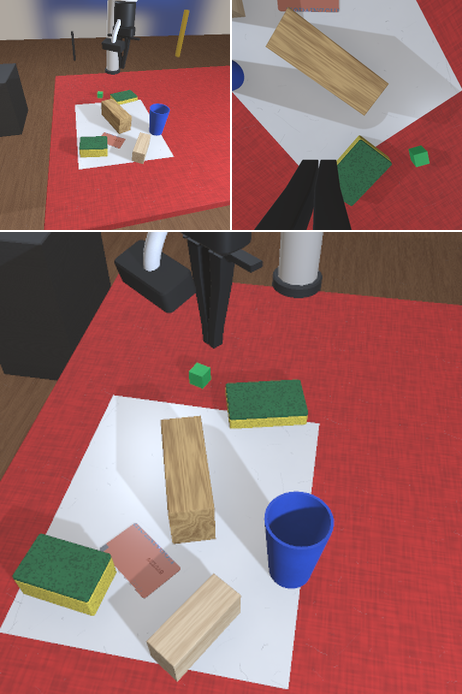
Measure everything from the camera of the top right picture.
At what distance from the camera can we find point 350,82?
0.706ft

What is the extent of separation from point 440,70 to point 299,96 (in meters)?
0.229

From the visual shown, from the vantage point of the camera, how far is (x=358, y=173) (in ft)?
0.971

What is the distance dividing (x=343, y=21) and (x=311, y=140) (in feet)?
0.639

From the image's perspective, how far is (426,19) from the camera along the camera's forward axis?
10.19 inches

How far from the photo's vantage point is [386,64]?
274mm

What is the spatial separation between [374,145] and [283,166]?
0.166 m

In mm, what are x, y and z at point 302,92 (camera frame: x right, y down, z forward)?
(-71, -36, 282)

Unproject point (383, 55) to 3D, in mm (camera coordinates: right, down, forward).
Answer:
(57, -92, 270)

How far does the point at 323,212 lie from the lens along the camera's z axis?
54 mm

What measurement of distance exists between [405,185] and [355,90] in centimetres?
22.6

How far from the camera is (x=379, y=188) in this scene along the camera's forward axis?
1.097 ft

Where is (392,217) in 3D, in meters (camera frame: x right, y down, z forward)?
(0.091, 0.206, 0.353)

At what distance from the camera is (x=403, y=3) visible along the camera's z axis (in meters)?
0.252

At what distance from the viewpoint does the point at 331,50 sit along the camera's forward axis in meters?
0.205

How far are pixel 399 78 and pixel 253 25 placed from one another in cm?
23.1

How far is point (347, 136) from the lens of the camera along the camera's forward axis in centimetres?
30.4

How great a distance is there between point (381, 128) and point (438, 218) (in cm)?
23.5
